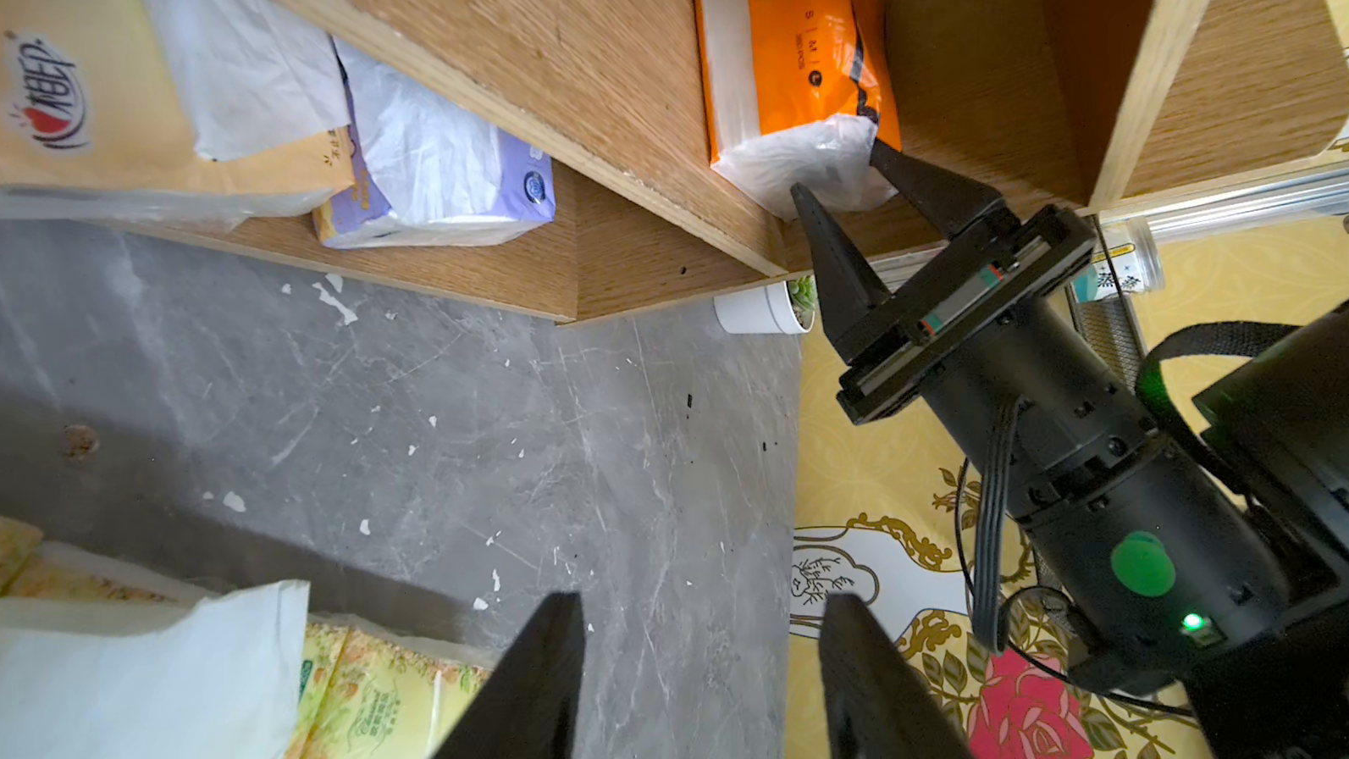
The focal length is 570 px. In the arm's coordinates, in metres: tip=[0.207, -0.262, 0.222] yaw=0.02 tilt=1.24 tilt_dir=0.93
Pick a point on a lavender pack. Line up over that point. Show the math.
Lavender pack: pixel (439, 181)
Going straight down, the gripper lands at: (242, 593)
Gap right in the image ≈ 0.022 m
Gap up in the image ≈ 0.133 m
Image right, in the arm's axes = (cos(yaw), sin(yaw)) = (cos(0.02), sin(0.02)) = (1.000, 0.020)
Image up, in the arm's axes = (-sin(yaw), cos(yaw)) = (-0.020, 1.000)
Move = gap right × image right + gap up × image up = 0.022 × (1.000, 0.020) + 0.133 × (-0.020, 1.000) = (0.019, 0.133) m
New position = tip + move = (0.207, -0.262) + (0.019, 0.133) = (0.226, -0.129) m
Distance to move = √(0.019² + 0.133²) = 0.134 m
Lined up before the move (within 0.02 m)? 0.134 ≥ 0.02, so no
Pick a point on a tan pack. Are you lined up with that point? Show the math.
Tan pack: pixel (52, 101)
Going straight down, the gripper lands at: (242, 593)
Gap right in the image ≈ -0.071 m
Gap up in the image ≈ 0.111 m
Image right, in the arm's axes = (cos(yaw), sin(yaw)) = (cos(0.02), sin(0.02)) = (1.000, 0.020)
Image up, in the arm's axes = (-sin(yaw), cos(yaw)) = (-0.020, 1.000)
Move = gap right × image right + gap up × image up = -0.071 × (1.000, 0.020) + 0.111 × (-0.020, 1.000) = (-0.073, 0.110) m
New position = tip + move = (0.207, -0.262) + (-0.073, 0.110) = (0.134, -0.152) m
Distance to move = √((-0.073)² + 0.110²) = 0.132 m
Lined up (within 0.02 m)? 0.132 ≥ 0.02, so no
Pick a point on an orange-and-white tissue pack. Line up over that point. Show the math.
Orange-and-white tissue pack: pixel (791, 2)
Going straight down, the gripper lands at: (242, 593)
Gap right in the image ≈ 0.076 m
Gap up in the image ≈ 0.203 m
Image right, in the arm's axes = (cos(yaw), sin(yaw)) = (cos(0.02), sin(0.02)) = (1.000, 0.020)
Image up, in the arm's axes = (-sin(yaw), cos(yaw)) = (-0.020, 1.000)
Move = gap right × image right + gap up × image up = 0.076 × (1.000, 0.020) + 0.203 × (-0.020, 1.000) = (0.072, 0.205) m
New position = tip + move = (0.207, -0.262) + (0.072, 0.205) = (0.279, -0.057) m
Distance to move = √(0.072² + 0.205²) = 0.217 m
Lined up before the move (within 0.02 m)? 0.217 ≥ 0.02, so no
